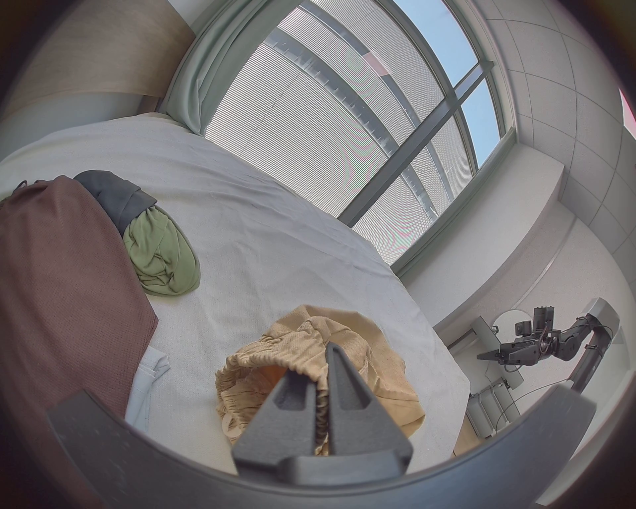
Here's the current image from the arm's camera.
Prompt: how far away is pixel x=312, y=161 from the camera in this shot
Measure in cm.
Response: Roughly 115.2 cm.

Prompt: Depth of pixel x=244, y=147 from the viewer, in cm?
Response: Its depth is about 93.0 cm.

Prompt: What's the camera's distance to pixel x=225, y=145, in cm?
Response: Close to 87.5 cm.

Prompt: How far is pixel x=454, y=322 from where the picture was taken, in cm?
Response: About 181.3 cm from the camera.

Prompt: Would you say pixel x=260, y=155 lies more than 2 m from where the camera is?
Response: No.

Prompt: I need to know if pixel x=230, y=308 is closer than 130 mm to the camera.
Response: No.

